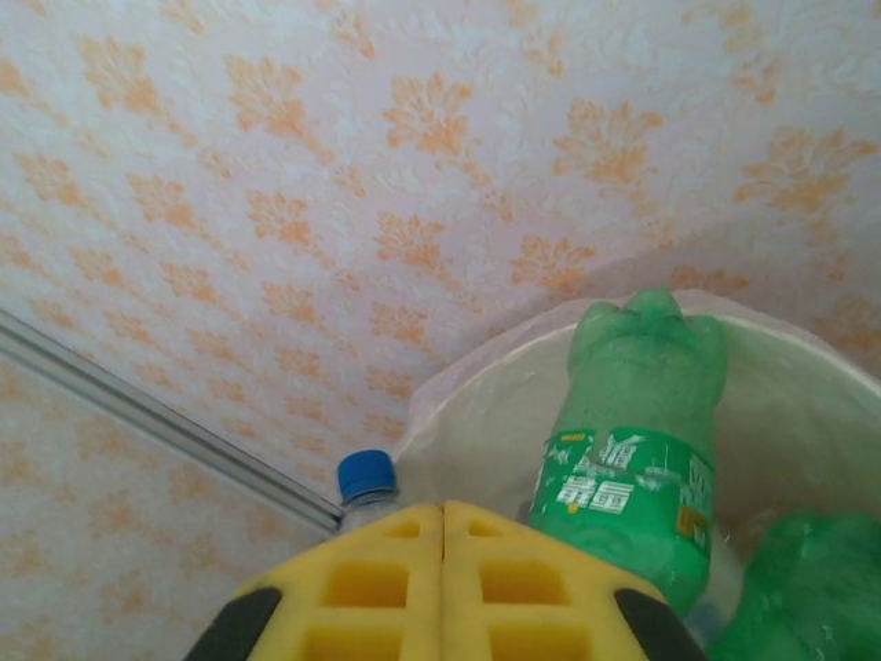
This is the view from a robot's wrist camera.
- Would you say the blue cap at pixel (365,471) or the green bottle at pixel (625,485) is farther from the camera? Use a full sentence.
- Of the blue cap at pixel (365,471) and the green bottle at pixel (625,485), the one sitting further away is the blue cap.
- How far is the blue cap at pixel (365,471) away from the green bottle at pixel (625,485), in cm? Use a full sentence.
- A string stretched from the blue cap at pixel (365,471) to the green bottle at pixel (625,485) would measure 14.5 centimeters.
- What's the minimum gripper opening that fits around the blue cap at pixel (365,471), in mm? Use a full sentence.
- The real-world width of the blue cap at pixel (365,471) is close to 29 millimeters.
